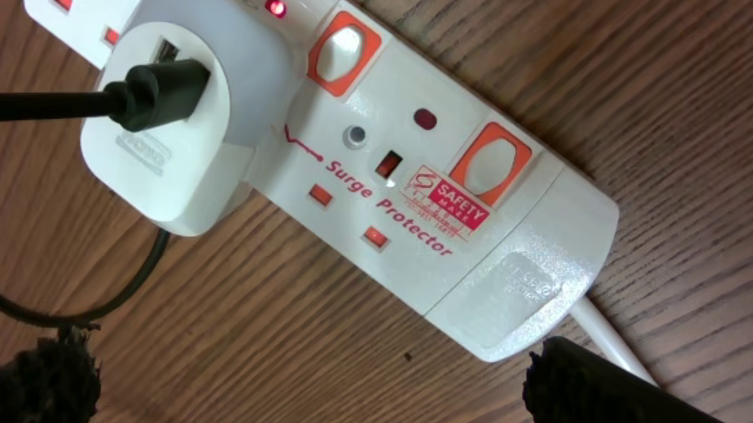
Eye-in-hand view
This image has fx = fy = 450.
What depth does the camera see the red light at x=275, y=6 at?
(A) 13 cm (B) 108 cm (C) 26 cm (D) 53 cm
Answer:
(A)
You're looking through the wrist camera. How would you move to aim straight at the red light at x=275, y=6?
(A) 1 cm to the left; 7 cm down (B) 1 cm to the left; 7 cm up
Answer:
(B)
